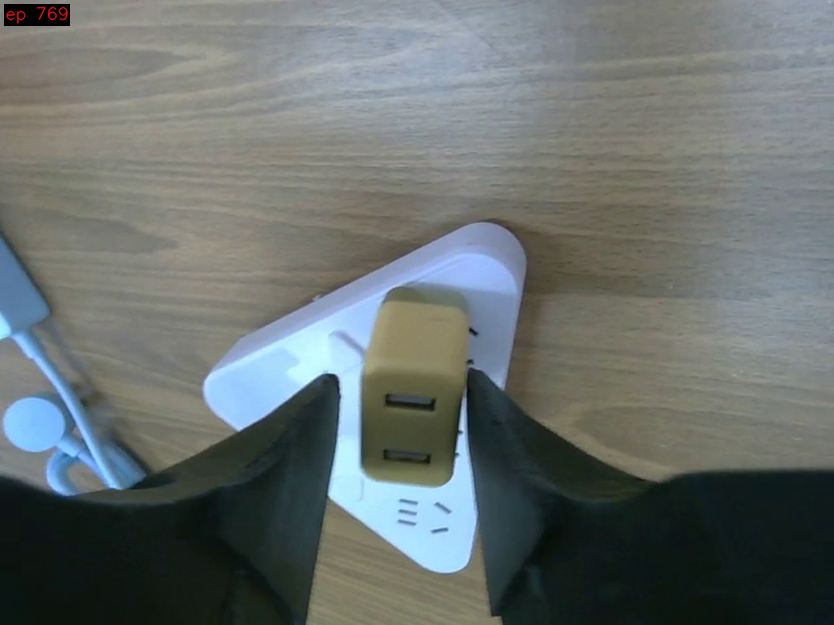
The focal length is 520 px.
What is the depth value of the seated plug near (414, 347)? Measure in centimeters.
13.5

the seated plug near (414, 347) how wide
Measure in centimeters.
2.6

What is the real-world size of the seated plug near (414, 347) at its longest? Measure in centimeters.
5.3

